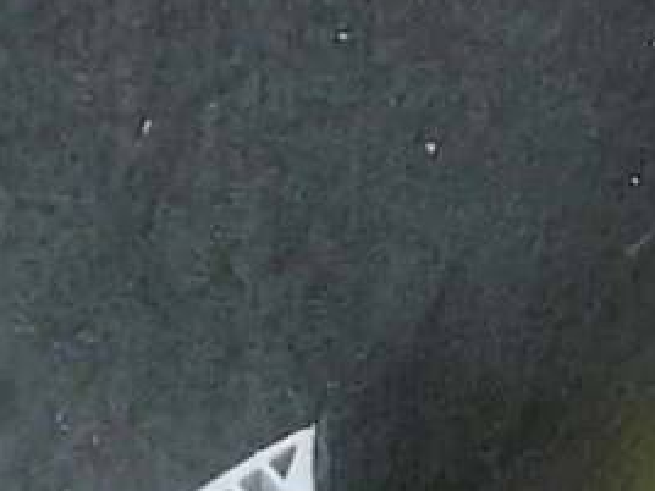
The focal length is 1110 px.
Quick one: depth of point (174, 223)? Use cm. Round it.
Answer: About 15cm.
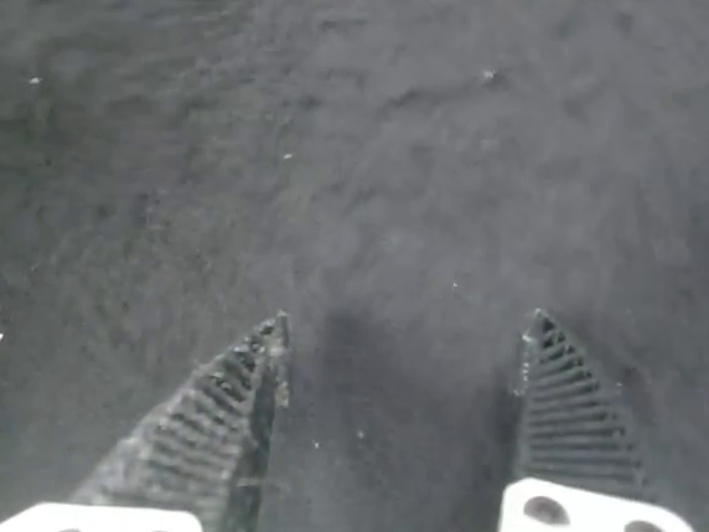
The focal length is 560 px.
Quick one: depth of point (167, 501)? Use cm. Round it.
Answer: About 8cm.
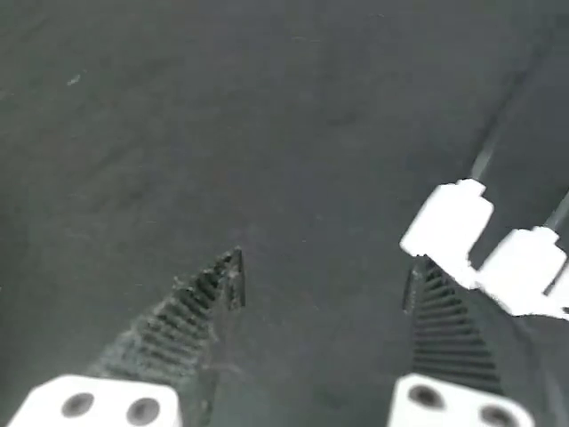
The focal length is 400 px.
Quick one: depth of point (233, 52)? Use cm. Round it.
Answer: About 24cm.
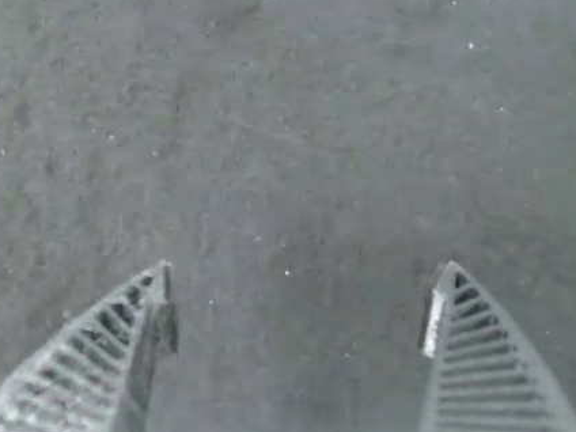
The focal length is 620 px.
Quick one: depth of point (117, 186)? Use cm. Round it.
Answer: About 17cm.
